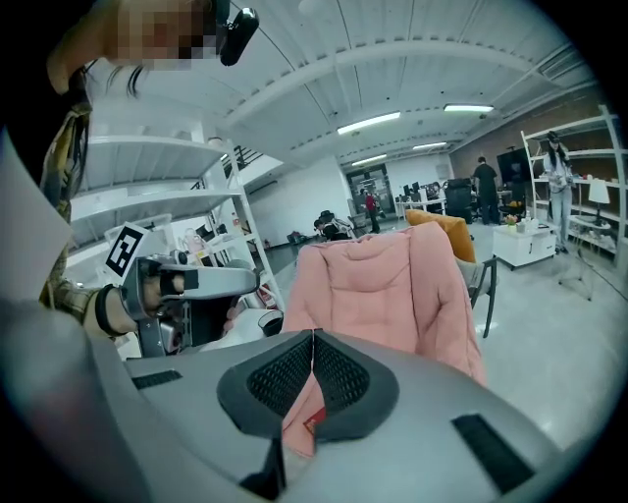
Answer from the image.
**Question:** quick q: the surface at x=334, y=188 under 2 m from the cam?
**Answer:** no

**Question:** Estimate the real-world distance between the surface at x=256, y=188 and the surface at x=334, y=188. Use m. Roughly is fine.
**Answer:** 2.5 m

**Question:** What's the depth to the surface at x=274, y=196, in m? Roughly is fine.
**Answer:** 4.4 m

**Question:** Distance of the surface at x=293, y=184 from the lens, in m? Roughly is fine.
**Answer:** 4.2 m

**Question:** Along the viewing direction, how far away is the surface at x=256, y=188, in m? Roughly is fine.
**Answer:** 4.3 m

